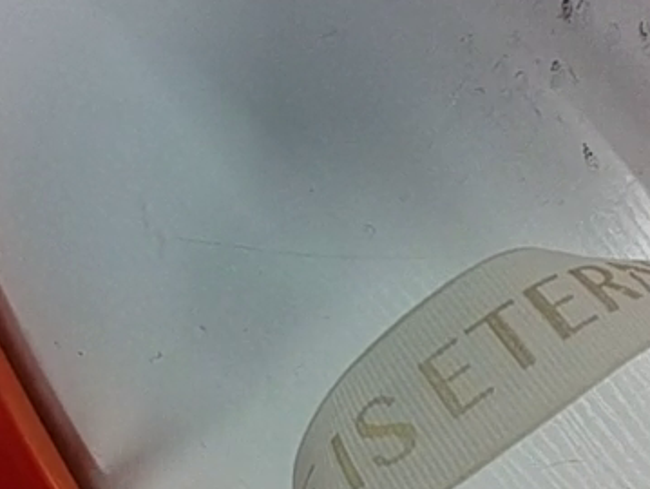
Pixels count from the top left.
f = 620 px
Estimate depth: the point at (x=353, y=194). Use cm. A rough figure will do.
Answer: 16cm
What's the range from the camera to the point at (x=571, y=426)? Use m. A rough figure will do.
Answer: 0.17m
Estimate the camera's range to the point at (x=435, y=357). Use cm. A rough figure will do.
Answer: 9cm
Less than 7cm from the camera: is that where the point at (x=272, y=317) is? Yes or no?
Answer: No
